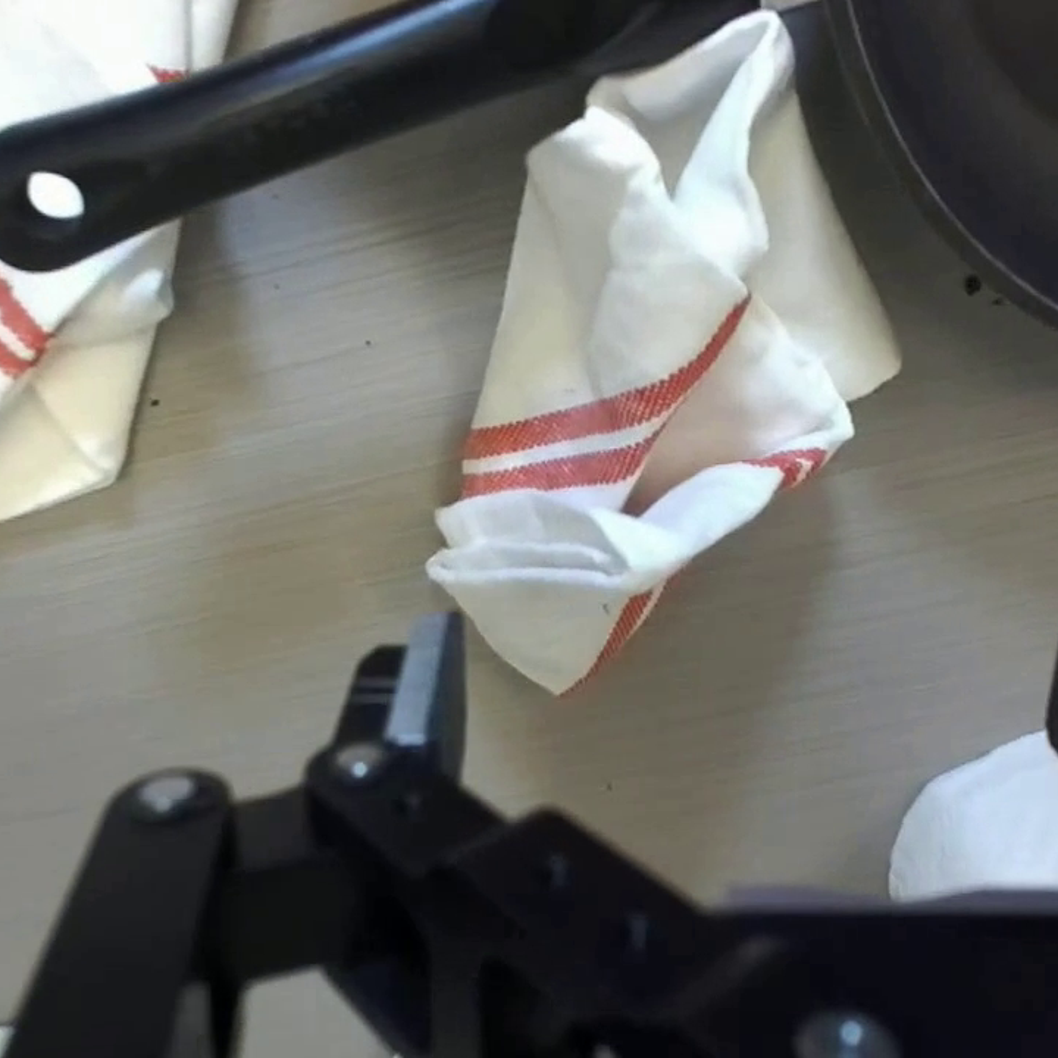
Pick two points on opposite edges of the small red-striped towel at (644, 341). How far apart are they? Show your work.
Actual span: about 10.5 cm
Edges: (520, 203), (779, 491)
Apparent span = sqrt((779 - 520)^2 + (491 - 203)^2) = 387 px
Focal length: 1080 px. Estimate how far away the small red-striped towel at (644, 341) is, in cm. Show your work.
Distance = focal length * actual span / apparent span = 1080 * 10.5 / 387 = 29.3 cm
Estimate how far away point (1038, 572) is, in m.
0.393
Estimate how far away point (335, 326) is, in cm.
33.7
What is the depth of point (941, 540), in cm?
38.4
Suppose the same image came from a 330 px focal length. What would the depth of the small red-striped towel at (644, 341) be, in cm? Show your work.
Distance = focal length * actual span / apparent span = 330 * 10.5 / 387 = 9.0 cm
